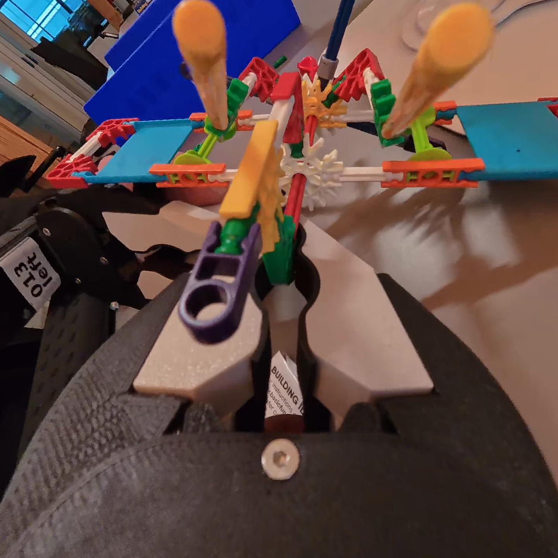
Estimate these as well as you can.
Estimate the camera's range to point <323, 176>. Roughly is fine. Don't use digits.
Five inches

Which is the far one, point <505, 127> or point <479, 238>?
Point <479, 238>

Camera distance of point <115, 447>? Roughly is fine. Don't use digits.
Two inches

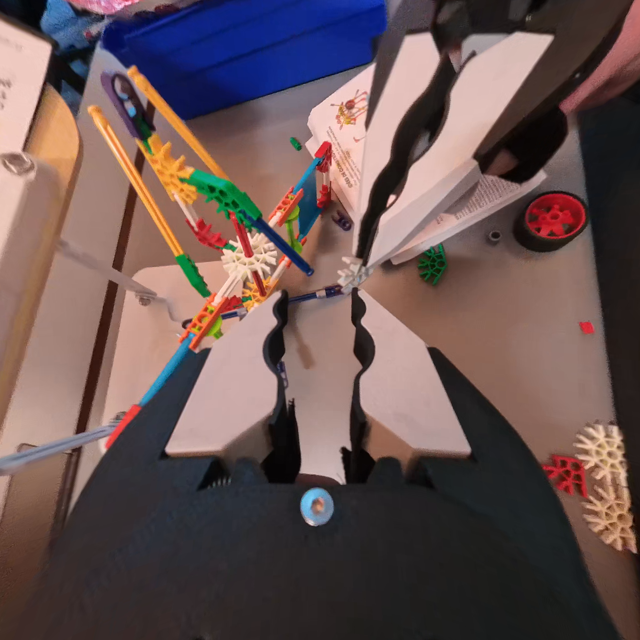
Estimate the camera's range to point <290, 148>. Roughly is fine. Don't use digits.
Twelve inches

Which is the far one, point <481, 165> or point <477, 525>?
Point <481, 165>

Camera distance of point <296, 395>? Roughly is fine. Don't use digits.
Ten inches

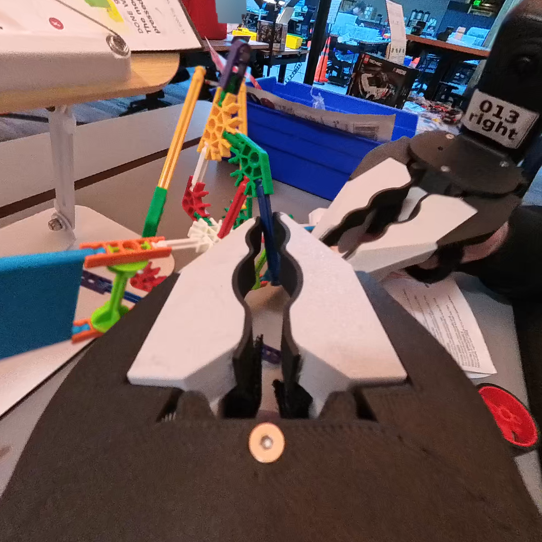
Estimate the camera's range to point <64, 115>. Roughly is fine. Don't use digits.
Seven inches

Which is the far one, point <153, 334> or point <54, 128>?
Point <54, 128>

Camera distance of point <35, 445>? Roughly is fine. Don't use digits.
Two inches

